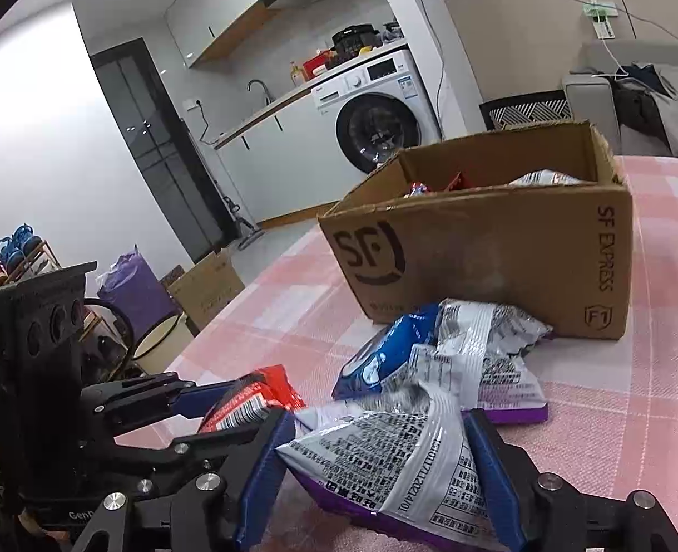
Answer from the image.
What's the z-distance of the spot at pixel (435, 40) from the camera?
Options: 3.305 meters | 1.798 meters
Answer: 1.798 meters
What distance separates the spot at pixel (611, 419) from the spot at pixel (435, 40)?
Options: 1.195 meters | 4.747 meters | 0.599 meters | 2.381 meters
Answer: 2.381 meters
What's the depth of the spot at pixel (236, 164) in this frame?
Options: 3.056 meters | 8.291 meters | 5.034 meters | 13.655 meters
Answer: 3.056 meters
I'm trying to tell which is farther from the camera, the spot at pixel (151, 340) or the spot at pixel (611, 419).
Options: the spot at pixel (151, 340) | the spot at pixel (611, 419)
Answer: the spot at pixel (151, 340)
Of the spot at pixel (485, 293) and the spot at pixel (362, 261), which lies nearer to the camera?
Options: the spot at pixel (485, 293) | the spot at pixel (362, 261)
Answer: the spot at pixel (485, 293)
